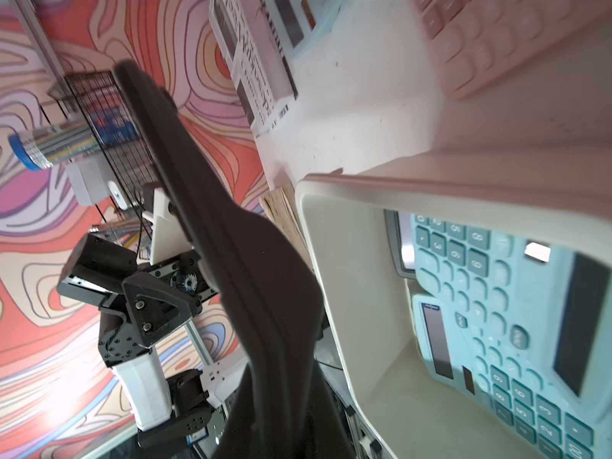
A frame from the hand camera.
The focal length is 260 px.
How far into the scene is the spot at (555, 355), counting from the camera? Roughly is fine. 18 cm, roughly.
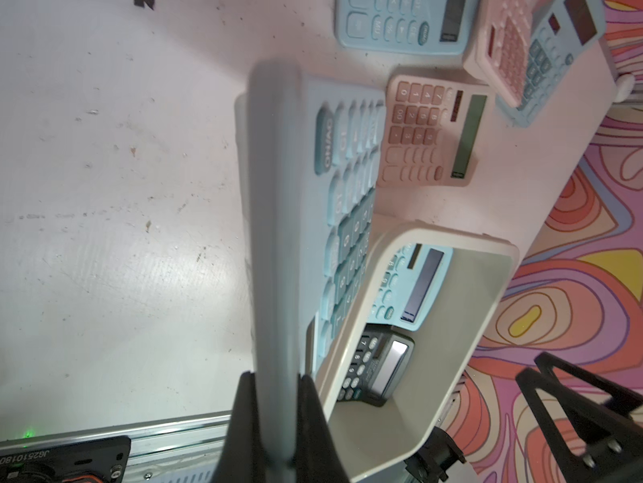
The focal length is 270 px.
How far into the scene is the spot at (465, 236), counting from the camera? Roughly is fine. 25 cm, roughly.
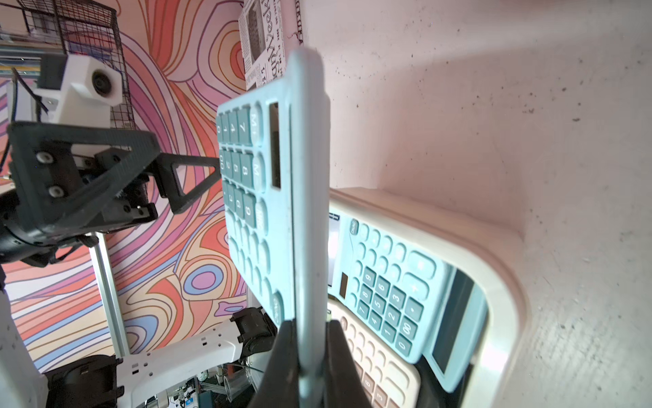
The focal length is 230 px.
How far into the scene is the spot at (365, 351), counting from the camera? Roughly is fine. 27 cm, roughly.
